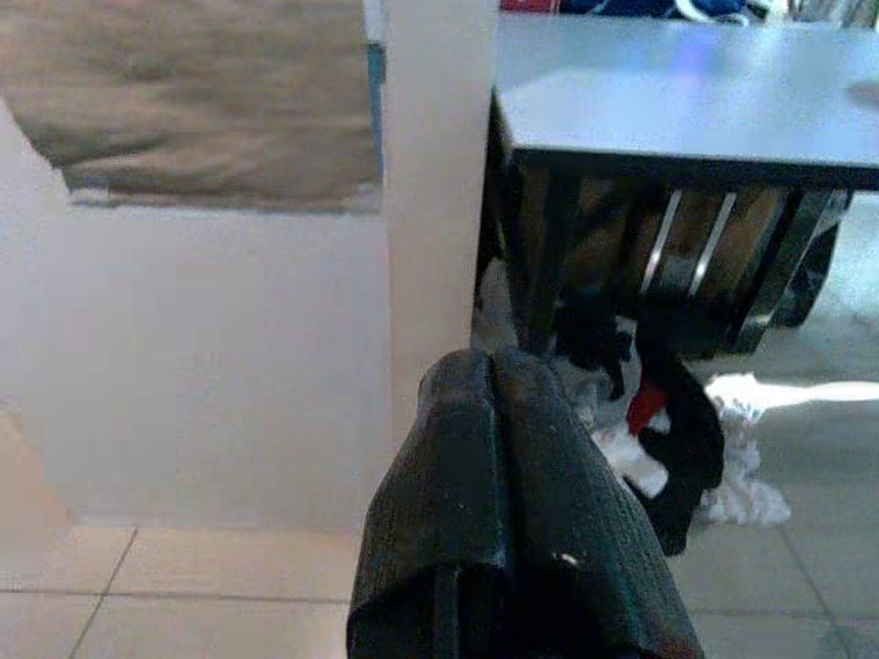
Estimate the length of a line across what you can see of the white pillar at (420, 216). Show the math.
Real span ≈ 9.1 cm
Endpoints: (387, 216), (479, 217)
Span in the image = √((479 - 387)² + (217 - 216)²) = 92 px
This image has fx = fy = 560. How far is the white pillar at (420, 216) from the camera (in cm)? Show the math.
Depth = focal length · real span / span in the image = 560 · 9.1 / 92 = 55.4 cm
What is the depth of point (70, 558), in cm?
88.0
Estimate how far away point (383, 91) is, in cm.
48.0
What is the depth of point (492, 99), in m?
0.523
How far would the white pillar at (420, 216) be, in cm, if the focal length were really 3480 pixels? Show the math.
Depth = focal length · real span / span in the image = 3480 · 9.1 / 92 = 344.2 cm
